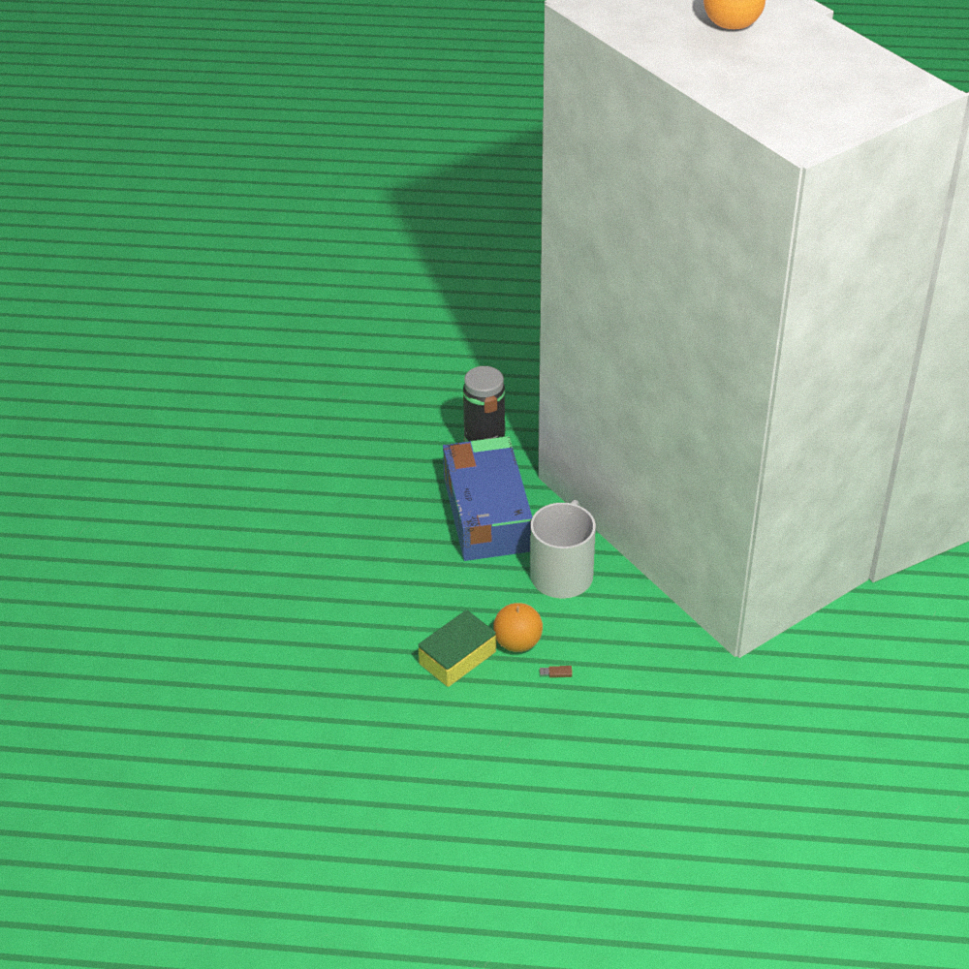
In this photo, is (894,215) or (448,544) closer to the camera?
(894,215)

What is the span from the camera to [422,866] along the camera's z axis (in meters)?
2.055

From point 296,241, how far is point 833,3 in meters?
1.324

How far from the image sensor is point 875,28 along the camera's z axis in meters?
3.478

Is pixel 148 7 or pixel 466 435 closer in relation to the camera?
pixel 466 435

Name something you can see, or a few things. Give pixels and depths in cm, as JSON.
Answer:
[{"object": "box", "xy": [487, 498], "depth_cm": 241.2}, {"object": "plug", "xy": [556, 672], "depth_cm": 226.1}]

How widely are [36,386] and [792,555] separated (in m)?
1.226

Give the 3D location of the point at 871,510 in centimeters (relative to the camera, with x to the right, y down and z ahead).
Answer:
(50.9, 3.4, 227.1)

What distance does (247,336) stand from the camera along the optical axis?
278.6cm

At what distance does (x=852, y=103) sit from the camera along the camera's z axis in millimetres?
1848

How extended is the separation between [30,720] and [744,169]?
1139mm

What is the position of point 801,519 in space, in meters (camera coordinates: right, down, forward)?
(0.399, 0.044, 2.172)

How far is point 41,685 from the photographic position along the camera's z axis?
2264 mm

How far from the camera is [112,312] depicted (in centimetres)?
283.6

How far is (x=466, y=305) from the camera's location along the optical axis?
283.8 centimetres

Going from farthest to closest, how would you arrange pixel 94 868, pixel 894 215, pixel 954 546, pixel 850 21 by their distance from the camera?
1. pixel 850 21
2. pixel 954 546
3. pixel 94 868
4. pixel 894 215

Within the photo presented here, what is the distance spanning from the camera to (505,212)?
302.8cm

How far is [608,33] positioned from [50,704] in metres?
1.099
